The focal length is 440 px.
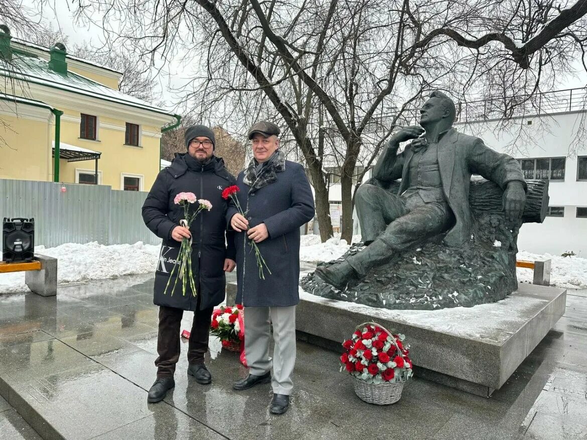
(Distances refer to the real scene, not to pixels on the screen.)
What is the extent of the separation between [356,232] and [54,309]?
14.3 m

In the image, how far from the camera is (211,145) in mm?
3092

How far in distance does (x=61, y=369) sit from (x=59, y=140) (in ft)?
40.4

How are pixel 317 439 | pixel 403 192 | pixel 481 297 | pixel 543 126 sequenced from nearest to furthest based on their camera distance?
pixel 317 439
pixel 481 297
pixel 403 192
pixel 543 126

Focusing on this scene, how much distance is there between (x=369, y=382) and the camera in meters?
2.81

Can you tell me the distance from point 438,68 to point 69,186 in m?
8.73

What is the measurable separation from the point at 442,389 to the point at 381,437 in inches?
38.5

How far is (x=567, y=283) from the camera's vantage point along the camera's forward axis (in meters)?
8.52

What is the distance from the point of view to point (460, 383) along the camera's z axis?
3236mm

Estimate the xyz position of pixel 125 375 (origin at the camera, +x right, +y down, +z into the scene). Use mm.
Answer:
(-1254, 1160, 3287)

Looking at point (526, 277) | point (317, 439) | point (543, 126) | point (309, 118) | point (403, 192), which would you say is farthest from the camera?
point (543, 126)

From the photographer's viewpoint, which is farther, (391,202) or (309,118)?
(309,118)

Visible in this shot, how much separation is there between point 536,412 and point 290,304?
177 cm

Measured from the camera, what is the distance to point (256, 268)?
9.26ft

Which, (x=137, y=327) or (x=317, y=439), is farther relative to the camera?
(x=137, y=327)

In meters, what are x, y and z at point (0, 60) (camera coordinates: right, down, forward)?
(-4.40, -2.40, 6.62)

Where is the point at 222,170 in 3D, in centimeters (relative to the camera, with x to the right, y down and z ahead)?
(-52, -36, 318)

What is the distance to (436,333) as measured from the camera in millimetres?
3217

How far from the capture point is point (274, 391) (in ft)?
9.12

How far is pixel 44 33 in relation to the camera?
19.6 ft

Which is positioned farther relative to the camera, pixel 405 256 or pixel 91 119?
pixel 91 119

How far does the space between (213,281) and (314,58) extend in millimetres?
7398

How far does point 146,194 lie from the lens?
1216 cm
